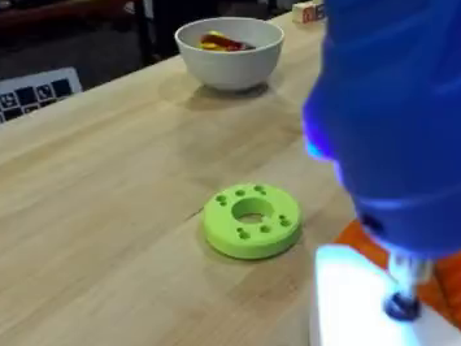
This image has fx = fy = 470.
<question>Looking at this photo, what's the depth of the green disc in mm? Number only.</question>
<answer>447</answer>
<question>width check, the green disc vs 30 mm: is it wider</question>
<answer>Yes.</answer>
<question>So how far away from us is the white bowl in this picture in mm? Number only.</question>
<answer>621</answer>
